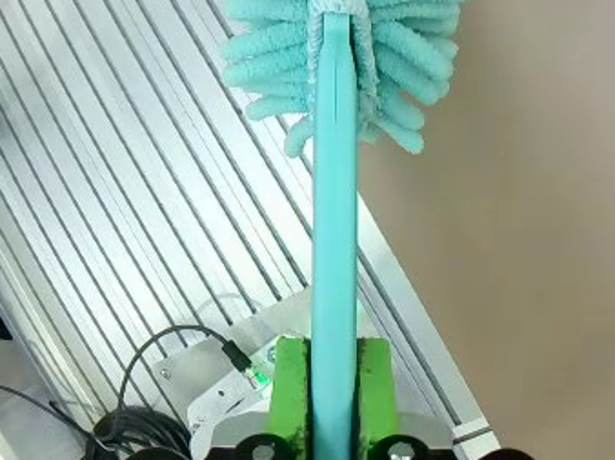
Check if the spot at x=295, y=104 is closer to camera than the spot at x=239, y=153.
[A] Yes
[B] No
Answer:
[A]
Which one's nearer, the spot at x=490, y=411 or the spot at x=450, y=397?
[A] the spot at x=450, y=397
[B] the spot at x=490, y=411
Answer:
[B]
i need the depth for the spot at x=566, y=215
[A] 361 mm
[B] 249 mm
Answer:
[A]
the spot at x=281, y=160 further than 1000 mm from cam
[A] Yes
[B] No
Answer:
[B]
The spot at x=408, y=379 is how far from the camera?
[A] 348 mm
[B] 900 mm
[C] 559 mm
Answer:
[C]
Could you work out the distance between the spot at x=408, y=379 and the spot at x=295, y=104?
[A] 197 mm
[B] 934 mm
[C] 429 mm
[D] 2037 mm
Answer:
[C]
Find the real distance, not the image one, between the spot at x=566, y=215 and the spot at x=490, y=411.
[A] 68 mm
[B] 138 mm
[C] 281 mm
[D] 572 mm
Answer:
[B]
